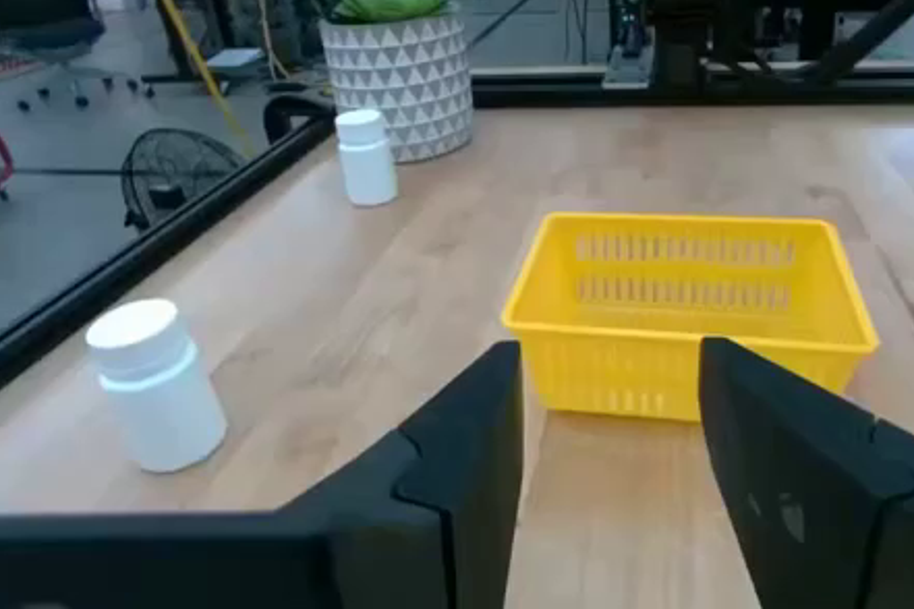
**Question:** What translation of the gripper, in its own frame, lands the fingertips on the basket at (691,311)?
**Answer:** Right: 7.0 centimeters; down: 10.7 centimeters; forward: 24.0 centimeters.

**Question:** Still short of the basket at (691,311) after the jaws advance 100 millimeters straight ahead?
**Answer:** Yes.

